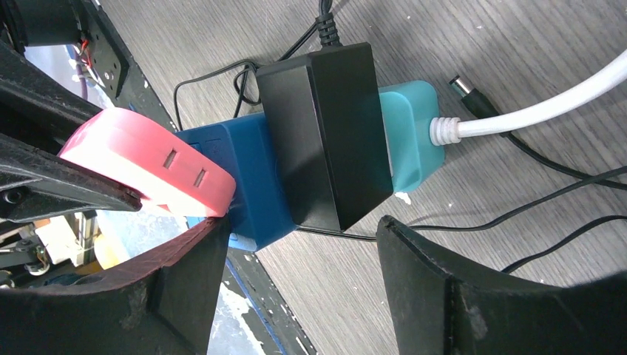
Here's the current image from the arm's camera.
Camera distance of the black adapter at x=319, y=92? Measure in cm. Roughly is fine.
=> 11cm
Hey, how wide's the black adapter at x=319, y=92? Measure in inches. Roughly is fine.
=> 2in
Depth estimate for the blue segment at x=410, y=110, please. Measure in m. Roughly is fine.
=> 0.13m
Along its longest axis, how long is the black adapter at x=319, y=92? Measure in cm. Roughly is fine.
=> 7cm
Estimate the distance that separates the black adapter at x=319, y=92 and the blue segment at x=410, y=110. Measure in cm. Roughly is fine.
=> 4cm
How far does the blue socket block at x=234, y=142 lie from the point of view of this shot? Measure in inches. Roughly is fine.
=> 5in
